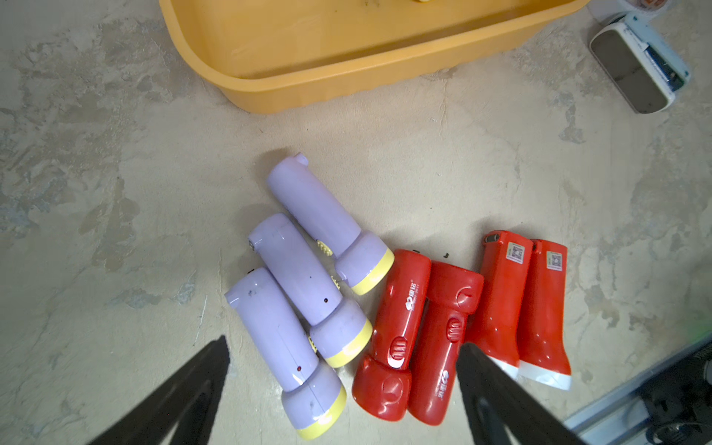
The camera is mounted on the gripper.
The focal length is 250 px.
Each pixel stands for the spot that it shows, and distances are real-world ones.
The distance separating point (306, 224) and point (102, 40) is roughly 24 cm.
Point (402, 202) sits 24 cm from the camera.
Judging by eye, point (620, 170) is 28 cm from the camera.
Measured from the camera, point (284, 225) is 20 cm away.
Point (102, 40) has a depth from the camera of 22 cm.
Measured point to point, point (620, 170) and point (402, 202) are 26 cm apart.
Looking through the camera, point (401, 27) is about 26 cm away.
